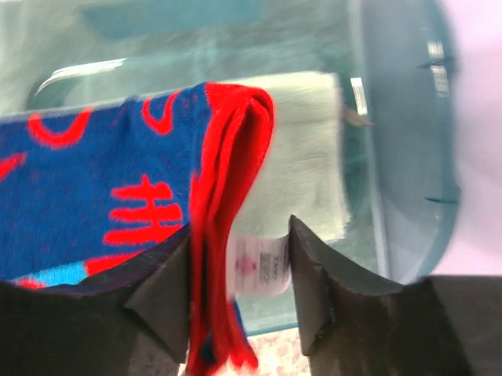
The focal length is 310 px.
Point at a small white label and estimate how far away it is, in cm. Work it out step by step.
Position in the image: (259, 270)
Edges: (227, 265), (289, 265)
Size in the image = 289 − 227 = 62 px
True size ≈ 2.7 cm
Distance from the camera = focal length × true size ÷ size in the image = 310 × 2.7 ÷ 62 = 13.5 cm
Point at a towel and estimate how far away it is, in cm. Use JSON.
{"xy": [102, 182], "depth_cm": 20.2}
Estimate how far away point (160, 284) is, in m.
0.082
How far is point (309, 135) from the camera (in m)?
0.221
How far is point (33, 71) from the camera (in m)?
0.258
